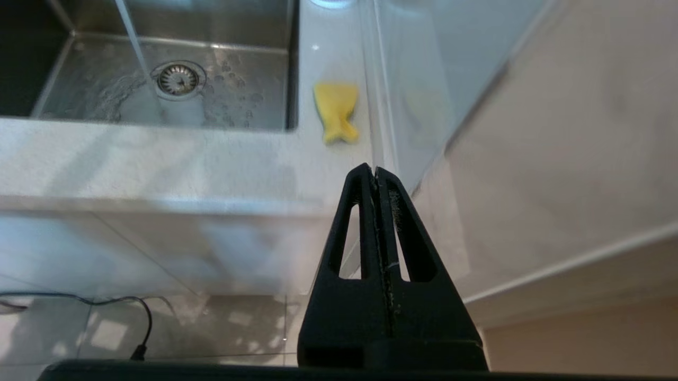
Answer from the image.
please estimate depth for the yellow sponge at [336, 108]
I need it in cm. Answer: 46.7 cm
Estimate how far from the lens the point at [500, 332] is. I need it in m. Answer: 1.133 m
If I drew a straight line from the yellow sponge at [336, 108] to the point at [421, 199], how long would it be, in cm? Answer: 17.8 cm
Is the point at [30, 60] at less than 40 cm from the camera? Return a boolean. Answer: False
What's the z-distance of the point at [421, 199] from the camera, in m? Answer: 0.381 m
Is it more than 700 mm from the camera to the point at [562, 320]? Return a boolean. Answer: True
